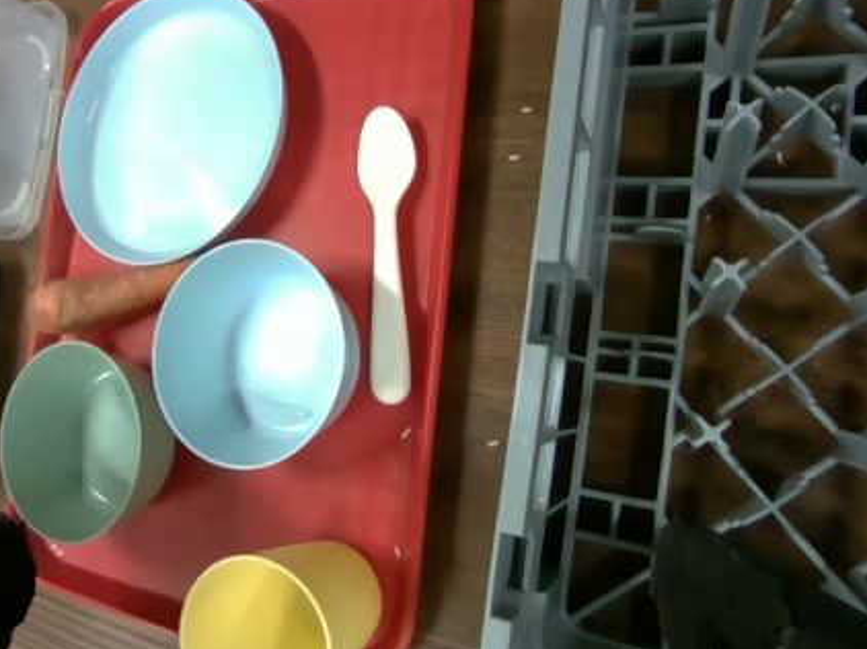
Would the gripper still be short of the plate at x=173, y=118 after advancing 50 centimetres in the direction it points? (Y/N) N
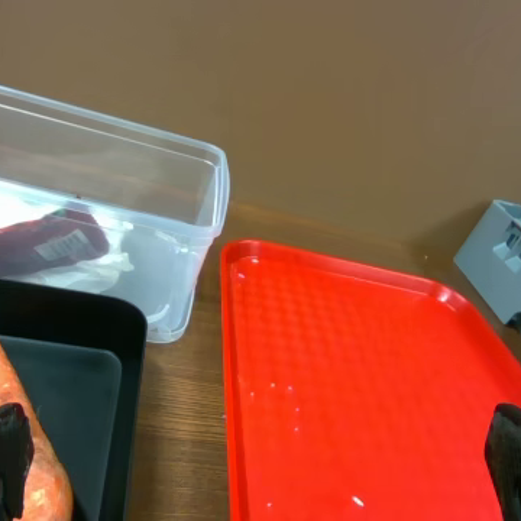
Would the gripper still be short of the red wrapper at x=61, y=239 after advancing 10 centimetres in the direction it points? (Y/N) Y
